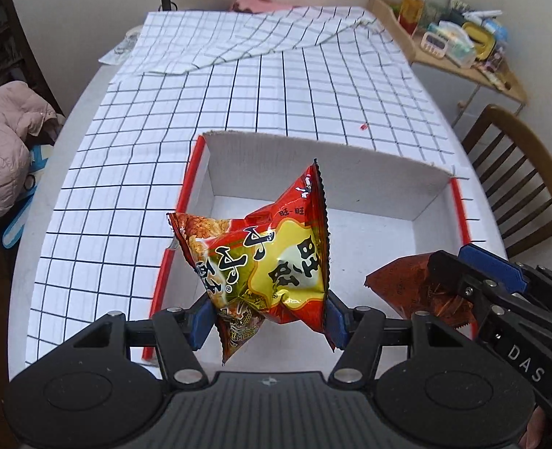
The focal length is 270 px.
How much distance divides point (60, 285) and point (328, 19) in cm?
80.0

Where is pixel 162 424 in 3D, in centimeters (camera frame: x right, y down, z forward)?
(-2.3, 4.0, 4.0)

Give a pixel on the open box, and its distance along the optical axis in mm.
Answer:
(271,161), 278 mm

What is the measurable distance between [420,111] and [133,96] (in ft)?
1.880

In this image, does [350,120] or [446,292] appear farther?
[350,120]

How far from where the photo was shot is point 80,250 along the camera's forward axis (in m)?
0.290

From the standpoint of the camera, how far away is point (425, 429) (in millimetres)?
37

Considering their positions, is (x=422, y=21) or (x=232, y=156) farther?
(x=422, y=21)

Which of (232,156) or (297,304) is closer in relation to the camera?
(297,304)

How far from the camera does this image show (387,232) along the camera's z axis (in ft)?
1.104

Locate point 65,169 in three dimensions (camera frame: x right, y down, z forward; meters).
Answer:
(-0.348, -0.095, 0.345)

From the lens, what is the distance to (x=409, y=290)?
0.565 ft

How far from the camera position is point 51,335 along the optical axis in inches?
9.22

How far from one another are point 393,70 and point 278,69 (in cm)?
28.1

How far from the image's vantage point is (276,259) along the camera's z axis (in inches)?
4.97

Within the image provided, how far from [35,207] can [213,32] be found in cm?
56.1

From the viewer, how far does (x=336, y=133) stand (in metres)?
0.412

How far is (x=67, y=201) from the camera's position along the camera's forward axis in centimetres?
32.0
